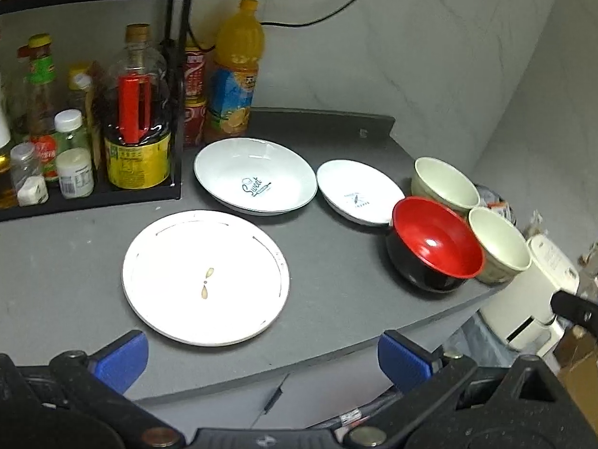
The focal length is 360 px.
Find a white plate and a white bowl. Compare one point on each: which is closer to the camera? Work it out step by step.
White plate: pixel (205, 277), depth ≈ 43.6 cm
White bowl: pixel (507, 239), depth ≈ 57.3 cm
Comparison: 43.6 < 57.3
Answer: white plate
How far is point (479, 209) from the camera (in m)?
0.572
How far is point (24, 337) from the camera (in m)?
0.325
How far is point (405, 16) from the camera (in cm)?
62.8
